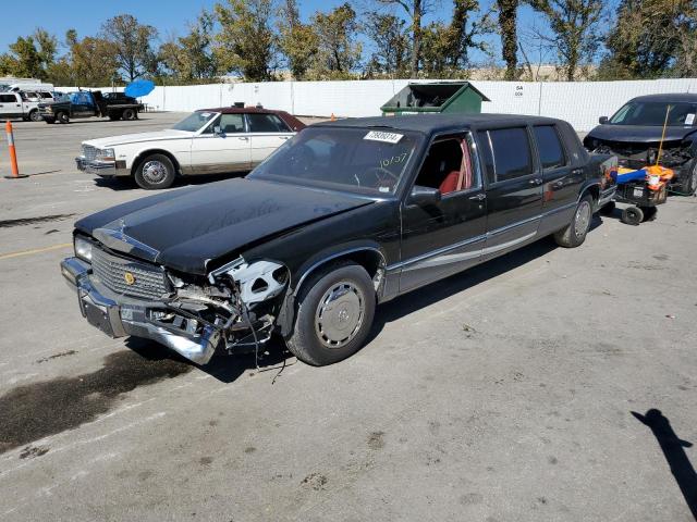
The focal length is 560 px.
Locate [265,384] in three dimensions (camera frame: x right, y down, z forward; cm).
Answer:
(-56, 84, 380)

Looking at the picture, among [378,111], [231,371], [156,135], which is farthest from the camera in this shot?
[378,111]

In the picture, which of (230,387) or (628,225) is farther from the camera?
(628,225)

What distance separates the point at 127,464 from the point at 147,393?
2.45ft

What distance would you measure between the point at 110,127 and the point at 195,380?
28.6 meters

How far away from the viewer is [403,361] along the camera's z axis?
4.10 m

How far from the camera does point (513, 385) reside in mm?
3775

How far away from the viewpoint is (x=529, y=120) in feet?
18.9

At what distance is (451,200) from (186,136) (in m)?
7.77

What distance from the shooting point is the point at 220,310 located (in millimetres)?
3375

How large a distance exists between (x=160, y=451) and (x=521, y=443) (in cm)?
200

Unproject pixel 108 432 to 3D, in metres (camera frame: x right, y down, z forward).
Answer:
(-1.40, 1.00, 3.27)

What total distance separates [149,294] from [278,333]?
2.82 feet

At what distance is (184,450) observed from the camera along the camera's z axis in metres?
3.09

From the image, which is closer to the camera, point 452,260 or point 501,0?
point 452,260

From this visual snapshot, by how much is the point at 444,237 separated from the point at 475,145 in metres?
0.93

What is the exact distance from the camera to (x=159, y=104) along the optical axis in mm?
49750

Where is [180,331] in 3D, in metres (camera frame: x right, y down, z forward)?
(-1.01, 0.42, 3.38)

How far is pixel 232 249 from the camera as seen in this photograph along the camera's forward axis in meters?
3.32

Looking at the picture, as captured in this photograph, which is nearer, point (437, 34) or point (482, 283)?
point (482, 283)

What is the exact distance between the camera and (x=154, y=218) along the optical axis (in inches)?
159

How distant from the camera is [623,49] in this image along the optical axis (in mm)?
31203

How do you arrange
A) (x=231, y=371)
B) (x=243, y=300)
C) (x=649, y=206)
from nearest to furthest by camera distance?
(x=243, y=300), (x=231, y=371), (x=649, y=206)
